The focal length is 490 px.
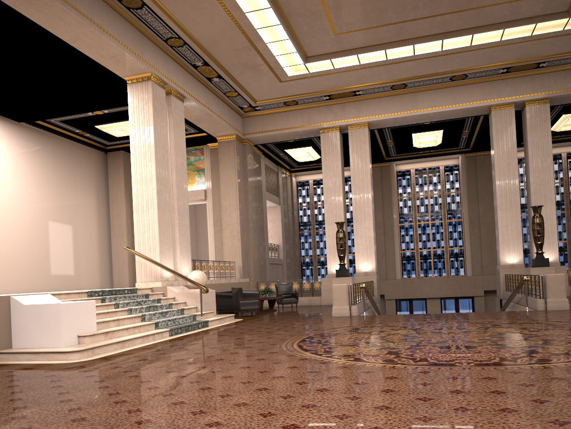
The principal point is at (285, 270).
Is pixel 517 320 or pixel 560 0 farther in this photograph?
pixel 560 0

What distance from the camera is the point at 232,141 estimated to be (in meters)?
18.0

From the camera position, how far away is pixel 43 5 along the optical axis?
9224mm

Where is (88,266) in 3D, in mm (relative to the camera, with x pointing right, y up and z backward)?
(-7336, 180, -18336)

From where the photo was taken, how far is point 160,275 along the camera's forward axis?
12355 millimetres

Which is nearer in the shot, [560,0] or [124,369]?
[124,369]

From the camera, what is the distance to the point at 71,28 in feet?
33.0

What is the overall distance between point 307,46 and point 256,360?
1057 centimetres

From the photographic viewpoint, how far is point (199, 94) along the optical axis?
14931 mm

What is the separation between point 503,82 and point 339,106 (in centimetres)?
540

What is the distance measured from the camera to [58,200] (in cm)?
1697

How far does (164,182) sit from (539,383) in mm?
10613

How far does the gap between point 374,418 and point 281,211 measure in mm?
20317

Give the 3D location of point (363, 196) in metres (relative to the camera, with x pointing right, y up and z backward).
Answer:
(2.77, 2.62, -17.38)

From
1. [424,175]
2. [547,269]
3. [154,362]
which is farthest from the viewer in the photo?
[424,175]

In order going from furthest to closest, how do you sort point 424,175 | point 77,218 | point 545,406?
point 424,175 > point 77,218 > point 545,406

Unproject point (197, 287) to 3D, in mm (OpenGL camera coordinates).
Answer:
(-2227, -427, -12380)

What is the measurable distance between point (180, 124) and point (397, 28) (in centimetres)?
640

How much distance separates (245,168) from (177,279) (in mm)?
6779

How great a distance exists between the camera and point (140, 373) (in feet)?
18.7

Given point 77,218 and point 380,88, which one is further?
point 77,218

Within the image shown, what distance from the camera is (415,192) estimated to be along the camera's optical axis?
24.0m

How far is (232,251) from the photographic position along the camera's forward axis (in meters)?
18.0
